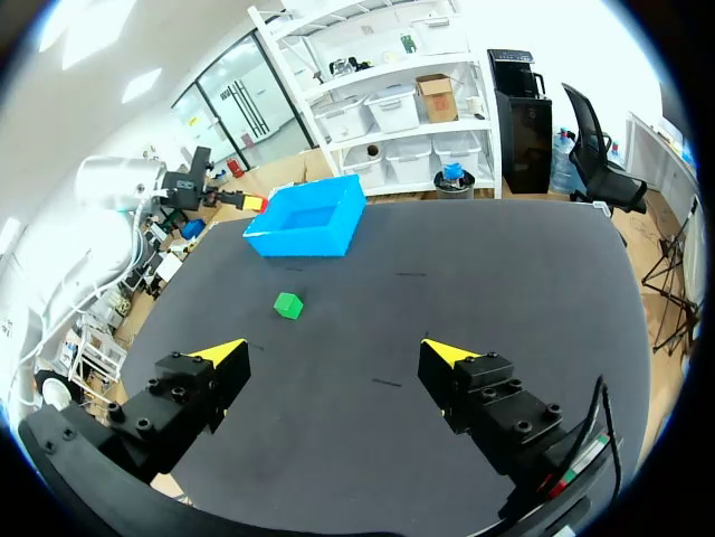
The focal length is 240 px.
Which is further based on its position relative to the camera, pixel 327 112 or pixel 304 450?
pixel 327 112

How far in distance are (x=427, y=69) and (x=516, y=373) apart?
5.895 ft

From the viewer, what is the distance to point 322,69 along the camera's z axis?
4.088ft

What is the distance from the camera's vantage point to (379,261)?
38.1 cm

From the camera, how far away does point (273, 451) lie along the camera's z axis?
22.3cm

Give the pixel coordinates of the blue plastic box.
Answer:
(307, 224)

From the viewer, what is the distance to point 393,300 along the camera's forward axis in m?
0.322

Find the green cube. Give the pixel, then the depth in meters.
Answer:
[288, 305], 0.351 meters

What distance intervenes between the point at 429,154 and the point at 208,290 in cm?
138.7

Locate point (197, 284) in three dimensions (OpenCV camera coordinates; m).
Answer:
(-0.408, 0.064, 0.562)

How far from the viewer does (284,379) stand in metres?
0.297

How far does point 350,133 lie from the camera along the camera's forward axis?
52.54 inches

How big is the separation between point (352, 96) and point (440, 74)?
2.154 ft

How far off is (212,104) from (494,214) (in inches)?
178.78

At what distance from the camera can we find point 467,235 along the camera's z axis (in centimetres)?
34.3

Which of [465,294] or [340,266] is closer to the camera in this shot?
[465,294]

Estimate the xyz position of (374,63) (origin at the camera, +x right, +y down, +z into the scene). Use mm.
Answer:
(195, -1284, 1120)

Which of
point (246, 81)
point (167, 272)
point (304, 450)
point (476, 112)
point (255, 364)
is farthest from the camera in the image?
point (246, 81)

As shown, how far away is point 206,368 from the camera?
6.6cm
